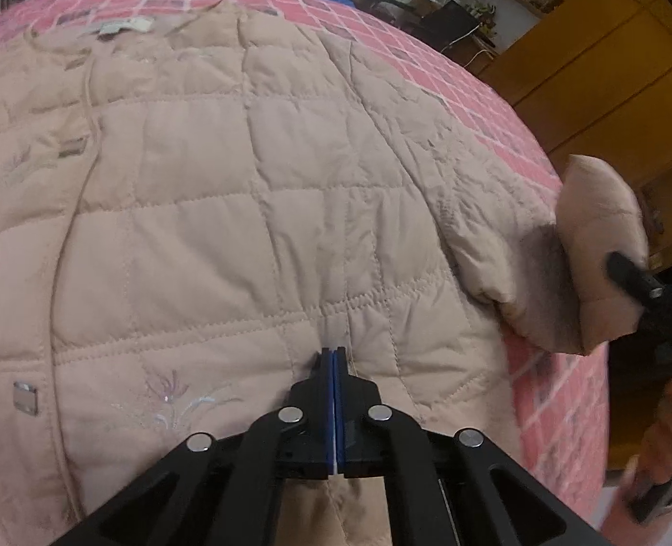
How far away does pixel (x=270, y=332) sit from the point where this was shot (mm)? Roughly 107 mm.
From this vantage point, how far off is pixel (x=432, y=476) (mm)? The camera is 51 mm from pixel (x=432, y=476).
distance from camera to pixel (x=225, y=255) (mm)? That's 108 mm.
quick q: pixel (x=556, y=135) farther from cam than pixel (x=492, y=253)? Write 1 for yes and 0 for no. 1
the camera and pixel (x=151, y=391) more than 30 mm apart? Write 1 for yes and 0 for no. 1
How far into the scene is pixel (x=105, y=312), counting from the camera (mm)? Roughly 79 mm from the viewpoint.
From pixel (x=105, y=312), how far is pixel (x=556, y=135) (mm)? 1769 mm
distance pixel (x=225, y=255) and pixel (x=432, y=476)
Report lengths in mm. It's about 100 mm.
